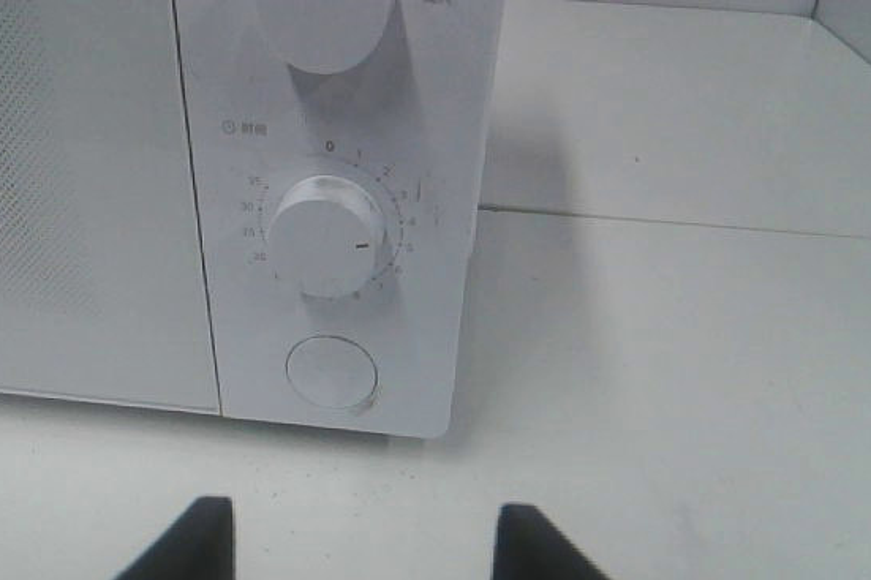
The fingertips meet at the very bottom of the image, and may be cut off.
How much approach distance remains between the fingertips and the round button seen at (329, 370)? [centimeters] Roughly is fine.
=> 17 centimeters.
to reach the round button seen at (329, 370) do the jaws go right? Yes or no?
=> No.
